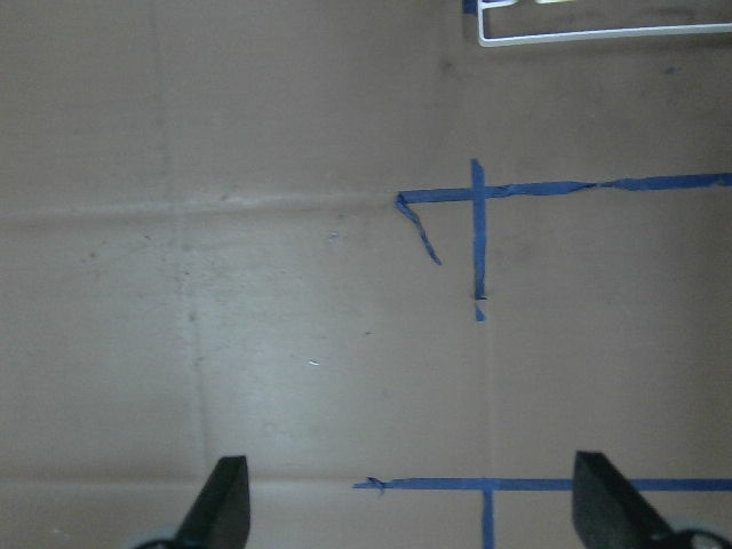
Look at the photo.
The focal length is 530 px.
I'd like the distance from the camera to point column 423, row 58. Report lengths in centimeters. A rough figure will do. 41 centimeters
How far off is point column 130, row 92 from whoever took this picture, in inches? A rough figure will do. 17 inches
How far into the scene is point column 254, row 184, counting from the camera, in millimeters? 437 millimeters
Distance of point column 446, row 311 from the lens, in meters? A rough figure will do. 0.43 meters
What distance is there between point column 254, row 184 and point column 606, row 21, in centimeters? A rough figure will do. 30 centimeters
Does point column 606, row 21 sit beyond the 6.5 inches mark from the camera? Yes
